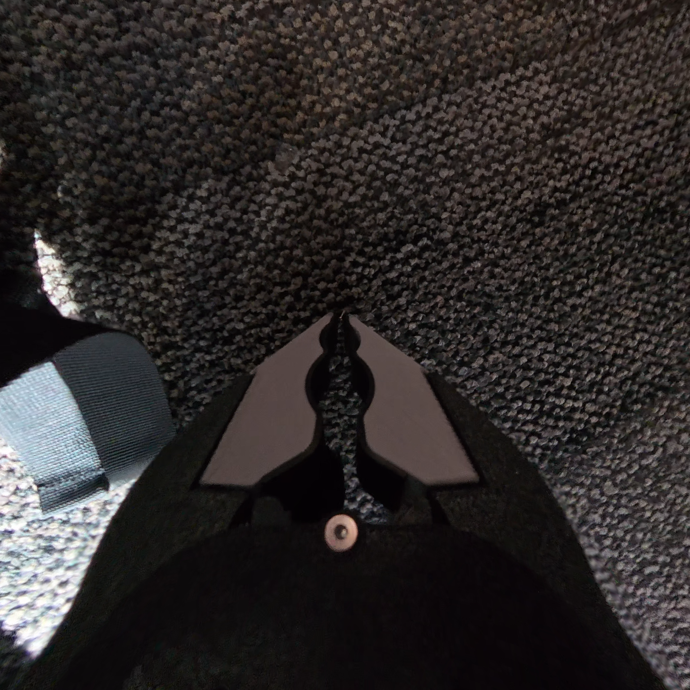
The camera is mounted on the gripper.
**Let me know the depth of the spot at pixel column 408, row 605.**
approximately 4.3cm

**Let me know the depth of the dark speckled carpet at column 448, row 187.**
approximately 16.5cm

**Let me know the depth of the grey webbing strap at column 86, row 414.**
approximately 9.8cm

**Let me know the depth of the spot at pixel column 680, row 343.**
approximately 18.2cm

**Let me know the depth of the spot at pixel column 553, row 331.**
approximately 17.1cm

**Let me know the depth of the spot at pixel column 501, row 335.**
approximately 16.6cm

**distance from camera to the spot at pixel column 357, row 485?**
approximately 15.0cm

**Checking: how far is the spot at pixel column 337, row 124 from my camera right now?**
approximately 15.6cm

